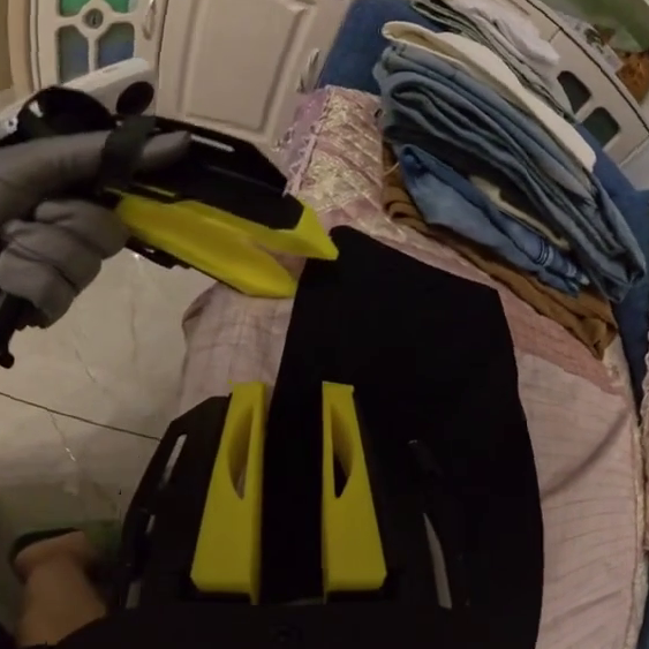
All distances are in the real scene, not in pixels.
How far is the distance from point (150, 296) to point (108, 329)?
193 millimetres

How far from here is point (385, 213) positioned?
452 millimetres

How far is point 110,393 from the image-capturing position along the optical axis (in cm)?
88.9

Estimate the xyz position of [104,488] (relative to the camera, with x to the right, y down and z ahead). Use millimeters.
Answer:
(-665, 457, 745)

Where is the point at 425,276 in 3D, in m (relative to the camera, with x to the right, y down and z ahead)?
(0.123, -0.062, 0.391)

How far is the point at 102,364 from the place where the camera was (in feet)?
3.025

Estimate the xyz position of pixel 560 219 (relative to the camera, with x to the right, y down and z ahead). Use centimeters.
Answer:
(35.7, -17.7, 41.8)

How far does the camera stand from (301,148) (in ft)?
1.752

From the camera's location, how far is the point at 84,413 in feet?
2.715

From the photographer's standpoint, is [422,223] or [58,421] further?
[58,421]

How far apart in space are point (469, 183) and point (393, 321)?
0.259 metres

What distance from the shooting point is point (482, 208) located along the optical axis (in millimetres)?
438

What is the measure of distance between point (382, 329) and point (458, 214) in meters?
0.234

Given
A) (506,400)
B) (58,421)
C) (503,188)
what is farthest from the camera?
(58,421)

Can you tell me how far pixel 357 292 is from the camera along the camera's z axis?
33.5cm

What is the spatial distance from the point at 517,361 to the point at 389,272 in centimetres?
21.2

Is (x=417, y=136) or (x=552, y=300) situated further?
(x=552, y=300)

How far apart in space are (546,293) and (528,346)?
0.547 feet

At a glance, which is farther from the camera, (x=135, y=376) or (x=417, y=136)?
(x=135, y=376)

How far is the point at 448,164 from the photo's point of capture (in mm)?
420

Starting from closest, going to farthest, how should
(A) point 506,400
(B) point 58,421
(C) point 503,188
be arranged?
(A) point 506,400 → (C) point 503,188 → (B) point 58,421

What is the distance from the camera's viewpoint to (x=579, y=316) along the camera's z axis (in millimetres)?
537

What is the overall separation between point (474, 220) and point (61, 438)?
1181mm
